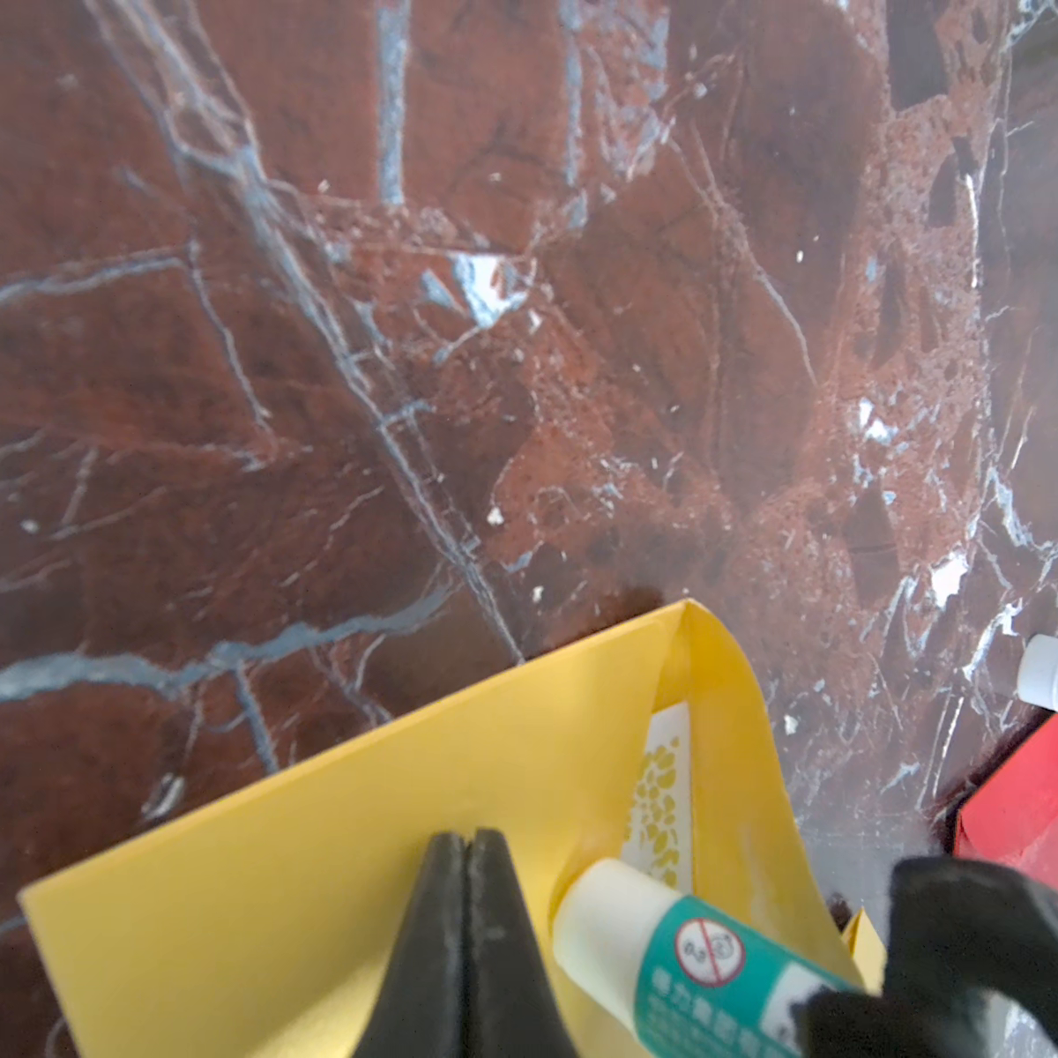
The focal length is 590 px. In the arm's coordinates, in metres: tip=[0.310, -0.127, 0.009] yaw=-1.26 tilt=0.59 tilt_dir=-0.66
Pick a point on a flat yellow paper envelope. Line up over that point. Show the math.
Flat yellow paper envelope: at (355, 825)
Going straight down, the gripper lands at: (451, 844)
Gap right in the picture ≈ -0.018 m
Gap up in the picture ≈ 0.010 m
Picture right, in the arm's axes = (cos(yaw), sin(yaw)) = (cos(-1.26), sin(-1.26)) = (0.306, -0.952)
Picture up, in the arm's axes = (-sin(yaw), cos(yaw)) = (0.952, 0.306)
Move = gap right × picture right + gap up × picture up = -0.018 × (0.306, -0.952) + 0.010 × (0.952, 0.306) = (0.004, 0.020) m
Goal = tip + move = (0.310, -0.127) + (0.004, 0.020) = (0.314, -0.107) m
Length of the move = √(0.004² + 0.020²) = 0.02040 m
Lined up before the move (within 0.02 m)? 0.02040 ≥ 0.02, so no
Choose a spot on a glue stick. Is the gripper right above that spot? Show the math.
Glue stick: at (677, 953)
Going straight down, the gripper lands at: (451, 844)
Gap right in the picture ≈ 0.023 m
Gap up in the picture ≈ -0.008 m
Picture right, in the arm's axes = (cos(yaw), sin(yaw)) = (cos(-1.26), sin(-1.26)) = (0.306, -0.952)
Picture up, in the arm's axes = (-sin(yaw), cos(yaw)) = (0.952, 0.306)
Move = gap right × picture right + gap up × picture up = 0.023 × (0.306, -0.952) + (-0.008) × (0.952, 0.306) = (-0.001, -0.024) m
Goal = tip + move = (0.310, -0.127) + (-0.001, -0.024) = (0.309, -0.151) m
Length of the move = √((-0.001)² + (-0.024)²) = 0.024 m
Lined up (within 0.02 m)? 0.024 ≥ 0.02, so no
